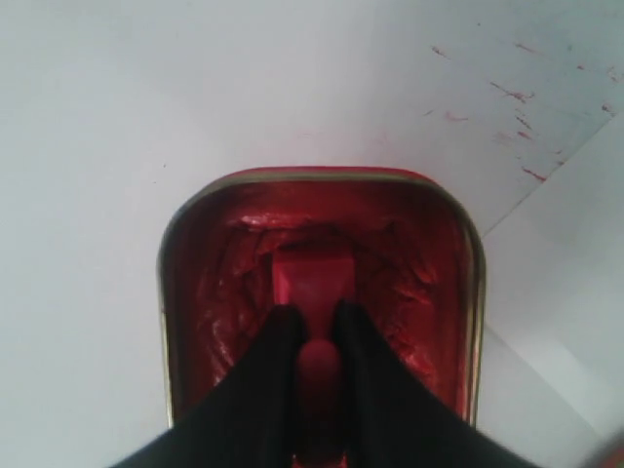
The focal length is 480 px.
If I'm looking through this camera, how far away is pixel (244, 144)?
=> about 18.1cm
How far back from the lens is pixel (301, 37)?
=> about 17.4cm
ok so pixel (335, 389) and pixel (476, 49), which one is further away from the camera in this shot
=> pixel (476, 49)
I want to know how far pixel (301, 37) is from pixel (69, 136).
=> about 9.7cm
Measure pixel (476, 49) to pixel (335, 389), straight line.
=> about 12.9cm
